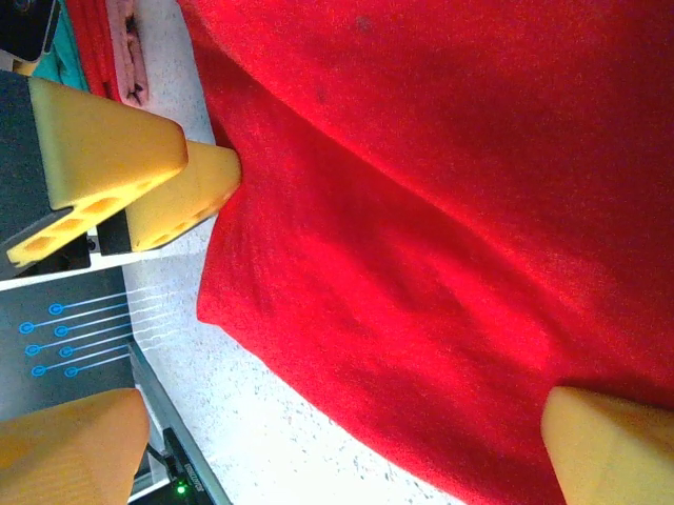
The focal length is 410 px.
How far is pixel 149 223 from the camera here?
0.182 metres

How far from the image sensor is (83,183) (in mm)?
108

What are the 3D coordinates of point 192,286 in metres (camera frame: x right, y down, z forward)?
(-0.116, 0.024, 0.326)

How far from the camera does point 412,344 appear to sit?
119 millimetres

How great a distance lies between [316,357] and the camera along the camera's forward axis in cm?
15.1

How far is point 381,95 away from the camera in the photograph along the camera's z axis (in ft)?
0.351

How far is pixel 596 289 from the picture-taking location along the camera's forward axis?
0.080m

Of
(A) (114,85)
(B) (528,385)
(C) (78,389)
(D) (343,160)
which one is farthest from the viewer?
(C) (78,389)

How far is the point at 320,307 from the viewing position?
146 millimetres

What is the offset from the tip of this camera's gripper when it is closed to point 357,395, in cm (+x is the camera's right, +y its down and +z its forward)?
(0.5, 1.2, 4.6)

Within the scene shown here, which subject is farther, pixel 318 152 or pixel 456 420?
pixel 318 152

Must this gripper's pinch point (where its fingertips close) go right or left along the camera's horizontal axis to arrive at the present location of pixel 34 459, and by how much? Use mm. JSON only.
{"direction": "left", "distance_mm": 48}

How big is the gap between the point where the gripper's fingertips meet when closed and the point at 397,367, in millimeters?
37

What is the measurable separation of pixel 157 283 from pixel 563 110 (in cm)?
41.4

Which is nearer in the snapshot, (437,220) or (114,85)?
(437,220)

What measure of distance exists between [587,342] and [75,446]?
0.326ft

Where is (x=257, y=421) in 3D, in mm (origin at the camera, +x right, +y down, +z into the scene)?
(-53, 108, 268)

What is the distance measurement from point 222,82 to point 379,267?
11.1cm

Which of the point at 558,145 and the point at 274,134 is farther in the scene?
the point at 274,134

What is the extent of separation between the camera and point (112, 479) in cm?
8.1

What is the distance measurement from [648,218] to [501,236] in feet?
0.088

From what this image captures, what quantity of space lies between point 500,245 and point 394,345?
0.155ft

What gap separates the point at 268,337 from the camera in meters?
0.170

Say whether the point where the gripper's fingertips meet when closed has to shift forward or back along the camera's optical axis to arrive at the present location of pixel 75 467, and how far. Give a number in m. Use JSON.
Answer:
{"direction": "back", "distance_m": 0.023}

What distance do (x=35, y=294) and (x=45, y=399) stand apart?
174mm

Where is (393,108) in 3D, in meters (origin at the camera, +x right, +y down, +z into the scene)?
(0.014, -0.038, 0.106)

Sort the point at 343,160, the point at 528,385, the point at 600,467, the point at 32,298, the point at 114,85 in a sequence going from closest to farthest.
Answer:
the point at 600,467 → the point at 528,385 → the point at 343,160 → the point at 114,85 → the point at 32,298
